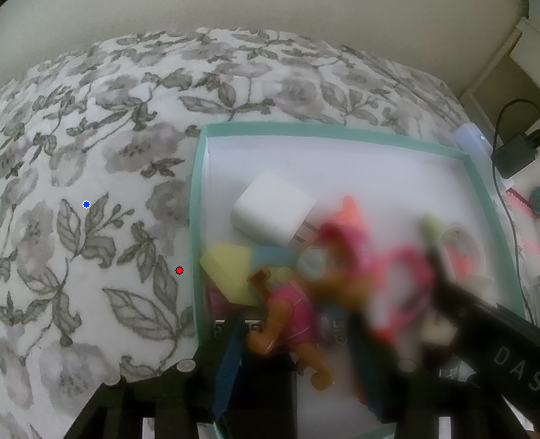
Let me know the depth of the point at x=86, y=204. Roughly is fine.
0.18 meters.

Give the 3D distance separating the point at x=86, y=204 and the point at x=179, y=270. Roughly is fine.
0.11 meters.

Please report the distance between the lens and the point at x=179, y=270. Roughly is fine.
0.16 meters.

